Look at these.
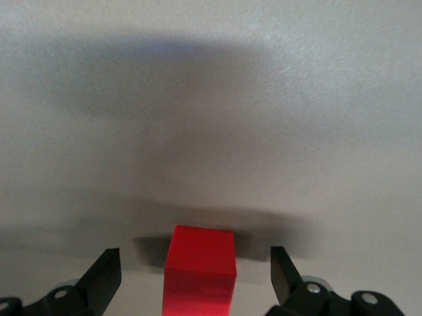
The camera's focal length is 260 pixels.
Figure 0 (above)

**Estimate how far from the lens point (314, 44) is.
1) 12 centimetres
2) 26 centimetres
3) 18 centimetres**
1

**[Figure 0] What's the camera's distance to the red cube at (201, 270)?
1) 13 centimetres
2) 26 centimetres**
1

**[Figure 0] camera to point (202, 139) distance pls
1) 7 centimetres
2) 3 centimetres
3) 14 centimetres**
3

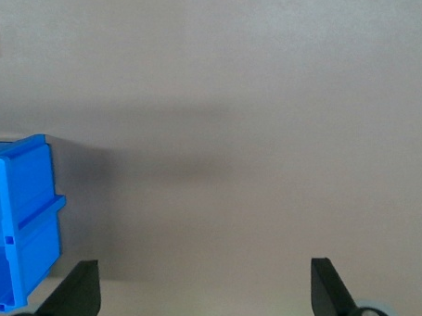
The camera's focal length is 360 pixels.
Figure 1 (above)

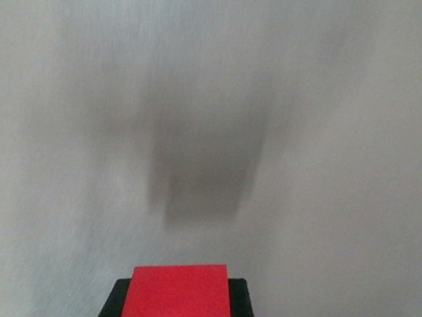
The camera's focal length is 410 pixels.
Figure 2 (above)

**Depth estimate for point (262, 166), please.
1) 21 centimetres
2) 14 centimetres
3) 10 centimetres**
1

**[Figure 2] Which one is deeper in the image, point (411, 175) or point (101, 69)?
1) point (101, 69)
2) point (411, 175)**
2

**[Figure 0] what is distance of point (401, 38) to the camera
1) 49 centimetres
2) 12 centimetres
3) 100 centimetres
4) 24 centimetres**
2

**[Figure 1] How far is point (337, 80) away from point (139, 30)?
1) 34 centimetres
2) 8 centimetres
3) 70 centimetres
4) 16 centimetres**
1

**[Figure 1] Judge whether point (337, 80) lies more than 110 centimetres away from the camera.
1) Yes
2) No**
2

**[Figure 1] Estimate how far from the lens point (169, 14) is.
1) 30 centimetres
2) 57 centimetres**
2

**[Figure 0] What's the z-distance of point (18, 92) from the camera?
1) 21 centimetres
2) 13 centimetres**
2

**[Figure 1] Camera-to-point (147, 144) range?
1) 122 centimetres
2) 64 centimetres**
2

